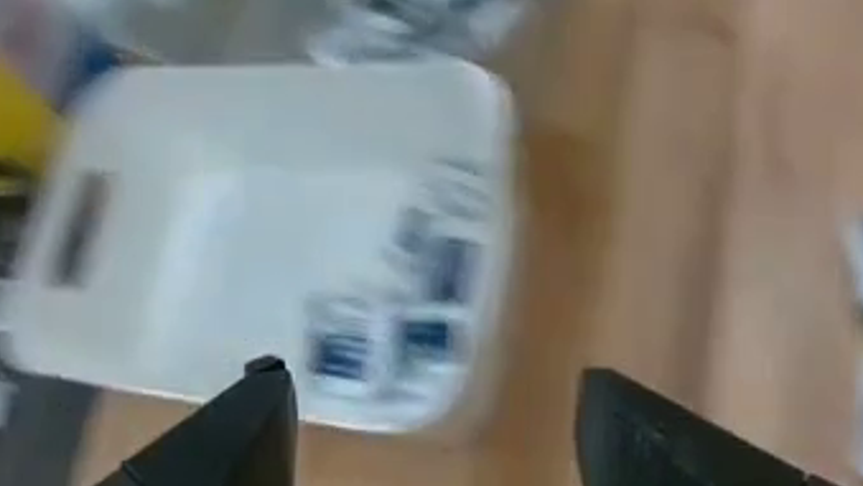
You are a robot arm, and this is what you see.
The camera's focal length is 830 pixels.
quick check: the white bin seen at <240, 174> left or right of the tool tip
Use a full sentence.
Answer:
In this image, the white bin seen at <240, 174> sits on the gripper's left.
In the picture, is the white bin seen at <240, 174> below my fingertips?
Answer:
No.
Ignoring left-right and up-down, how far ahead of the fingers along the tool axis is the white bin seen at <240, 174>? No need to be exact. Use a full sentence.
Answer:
Projected onto the approach axis, the distance from the fingertips to the white bin seen at <240, 174> comes to 12 inches.
